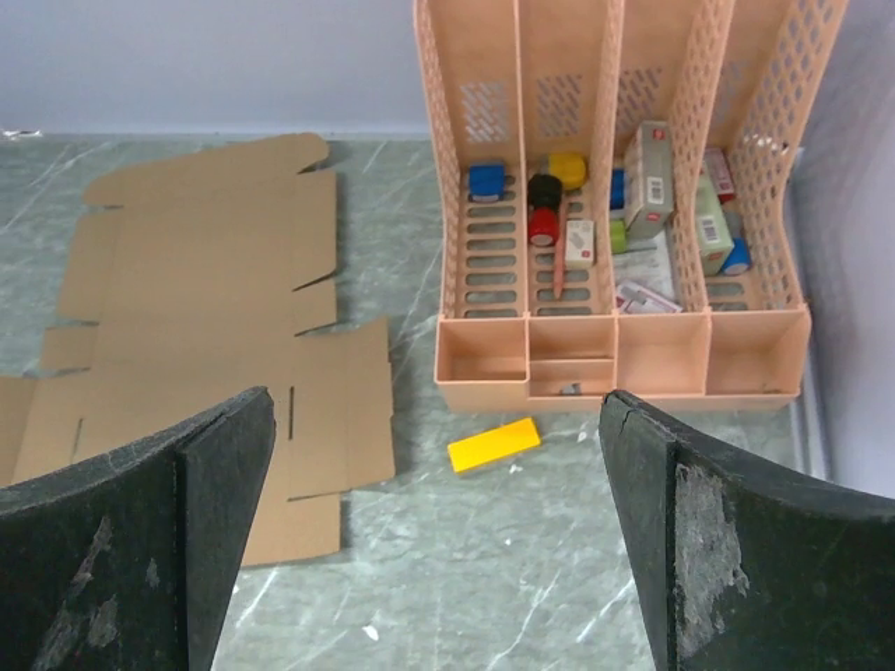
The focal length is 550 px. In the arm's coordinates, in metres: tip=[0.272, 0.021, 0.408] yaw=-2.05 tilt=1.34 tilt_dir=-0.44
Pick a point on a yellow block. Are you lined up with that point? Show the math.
Yellow block: at (477, 450)
Spot straight below the gripper: (520, 538)
Error right in the image ≈ -0.038 m
Error up in the image ≈ 0.079 m
Image right, in the arm's axes = (cos(yaw), sin(yaw)) = (cos(-2.05), sin(-2.05)) = (-0.461, -0.887)
Image up, in the arm's axes = (-sin(yaw), cos(yaw)) = (0.887, -0.461)
Move = error right · image right + error up · image up = -0.038 · (-0.461, -0.887) + 0.079 · (0.887, -0.461) = (0.088, -0.003) m
Goal = tip + move = (0.272, 0.021) + (0.088, -0.003) = (0.360, 0.018) m
Distance to move = √(0.088² + (-0.003)²) = 0.088 m
Lined up (within 0.02 m)? 0.088 ≥ 0.02, so no
